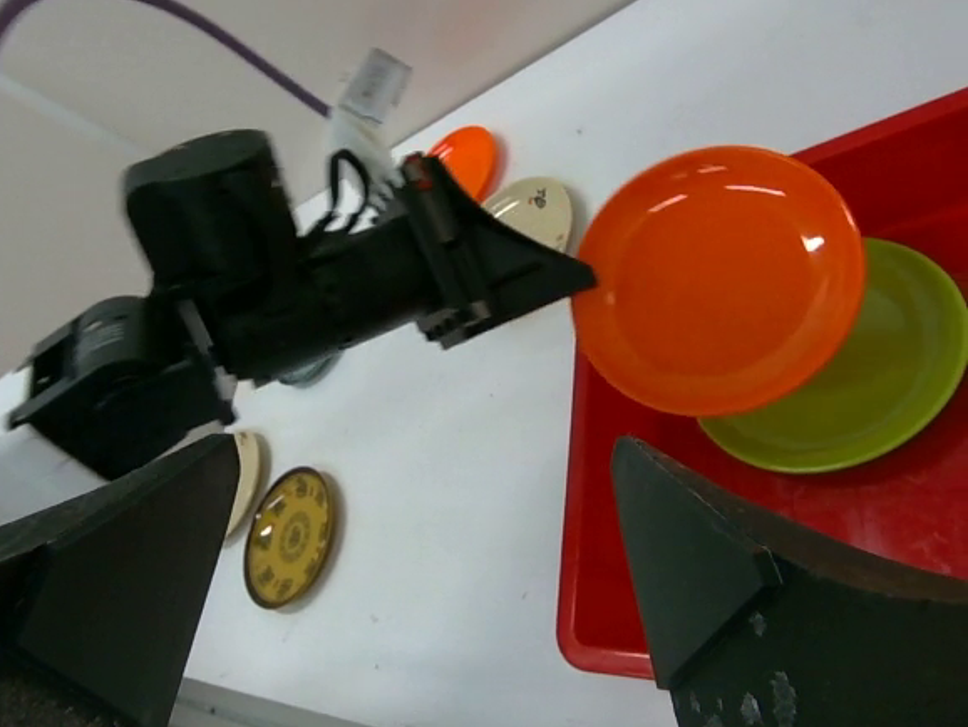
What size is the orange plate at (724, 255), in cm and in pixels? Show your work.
Actual span ≈ 14.8 cm
Edge pixels: (719, 148), (719, 414)
Span in pixels = 414 - 148 = 266 px
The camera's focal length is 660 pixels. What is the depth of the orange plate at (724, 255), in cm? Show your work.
Distance = focal length · actual span / span in pixels = 660 · 14.8 / 266 = 36.7 cm
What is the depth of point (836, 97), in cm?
46.1
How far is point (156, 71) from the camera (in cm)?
83.7
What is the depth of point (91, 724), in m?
0.091
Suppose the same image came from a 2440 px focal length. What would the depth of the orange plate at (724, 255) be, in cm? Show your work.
Distance = focal length · actual span / span in pixels = 2440 · 14.8 / 266 = 135.8 cm
